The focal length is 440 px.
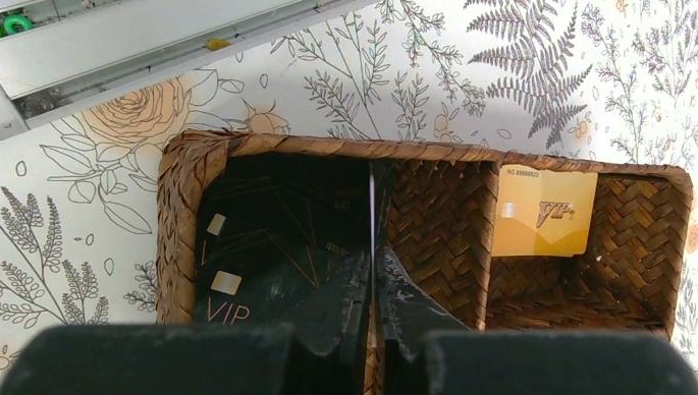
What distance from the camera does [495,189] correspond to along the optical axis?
161mm

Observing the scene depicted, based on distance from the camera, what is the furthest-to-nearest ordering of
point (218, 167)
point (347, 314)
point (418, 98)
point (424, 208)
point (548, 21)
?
point (548, 21), point (418, 98), point (424, 208), point (218, 167), point (347, 314)

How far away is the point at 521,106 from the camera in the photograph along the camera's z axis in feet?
0.884

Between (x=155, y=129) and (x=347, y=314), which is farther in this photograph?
(x=155, y=129)

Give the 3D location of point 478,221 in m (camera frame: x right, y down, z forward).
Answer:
(0.050, 0.009, 0.167)

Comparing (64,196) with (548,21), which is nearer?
(64,196)

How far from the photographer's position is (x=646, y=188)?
0.246m

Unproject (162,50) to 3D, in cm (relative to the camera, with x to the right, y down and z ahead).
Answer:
(-8.1, -6.5, 19.7)

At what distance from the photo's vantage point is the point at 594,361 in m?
0.031

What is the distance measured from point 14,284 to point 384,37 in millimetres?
191

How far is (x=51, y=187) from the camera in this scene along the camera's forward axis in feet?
0.563

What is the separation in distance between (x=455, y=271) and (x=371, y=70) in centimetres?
10.9

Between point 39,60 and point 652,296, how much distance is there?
0.328 metres

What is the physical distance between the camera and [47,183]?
0.171 metres

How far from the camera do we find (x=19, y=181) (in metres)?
0.167

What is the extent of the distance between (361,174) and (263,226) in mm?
52

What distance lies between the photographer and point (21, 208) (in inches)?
6.63

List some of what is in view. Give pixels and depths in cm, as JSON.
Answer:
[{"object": "yellow card", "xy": [546, 214], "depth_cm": 25.0}, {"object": "black card", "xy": [271, 246], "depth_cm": 19.6}]
